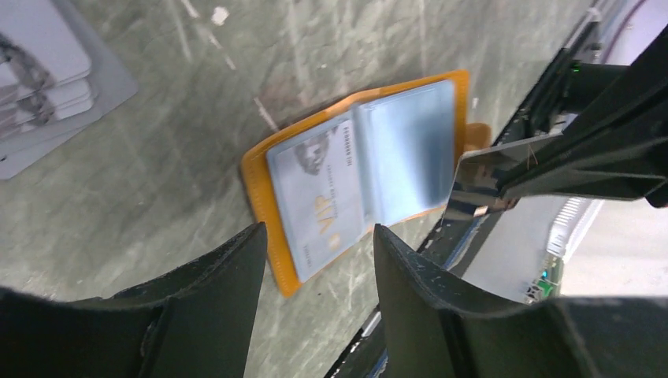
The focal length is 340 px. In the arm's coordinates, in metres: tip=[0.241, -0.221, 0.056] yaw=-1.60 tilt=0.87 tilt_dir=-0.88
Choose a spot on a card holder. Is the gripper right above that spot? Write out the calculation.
Card holder: at (406, 129)
Going straight down, the gripper lands at: (267, 202)
Offset right in the image ≈ 0.092 m
Offset up in the image ≈ 0.031 m
Image right, in the arm's axes = (cos(yaw), sin(yaw)) = (cos(-1.60), sin(-1.60)) = (-0.029, -1.000)
Image up, in the arm's axes = (-sin(yaw), cos(yaw)) = (1.000, -0.029)
Move = offset right · image right + offset up · image up = 0.092 · (-0.029, -1.000) + 0.031 · (1.000, -0.029) = (0.028, -0.093) m
Goal = tip + move = (0.241, -0.221) + (0.028, -0.093) = (0.269, -0.314) m
Length of the move = √(0.028² + (-0.093)²) = 0.097 m
Lined up (within 0.02 m)? 0.097 ≥ 0.02, so no
